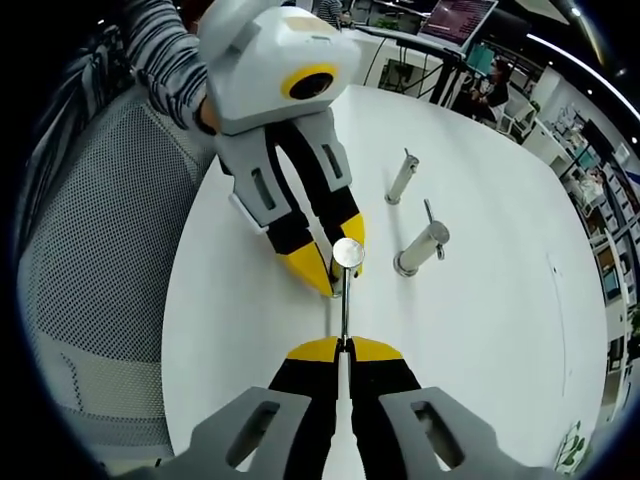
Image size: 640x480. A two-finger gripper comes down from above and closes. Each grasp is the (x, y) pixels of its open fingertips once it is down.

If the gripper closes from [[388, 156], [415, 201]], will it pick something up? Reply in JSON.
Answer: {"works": true}

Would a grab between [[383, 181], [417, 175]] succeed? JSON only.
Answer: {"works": true}

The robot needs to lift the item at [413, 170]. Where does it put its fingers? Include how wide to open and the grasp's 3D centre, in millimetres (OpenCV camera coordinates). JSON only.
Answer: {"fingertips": [[387, 177], [413, 176]], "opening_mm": 34, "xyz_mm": [73, -72, 209]}

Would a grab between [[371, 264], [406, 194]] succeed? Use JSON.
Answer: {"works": false, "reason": "slips"}

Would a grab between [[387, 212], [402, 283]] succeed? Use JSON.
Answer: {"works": false, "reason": "slips"}

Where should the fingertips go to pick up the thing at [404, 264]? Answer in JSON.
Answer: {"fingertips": [[392, 225], [449, 263]]}

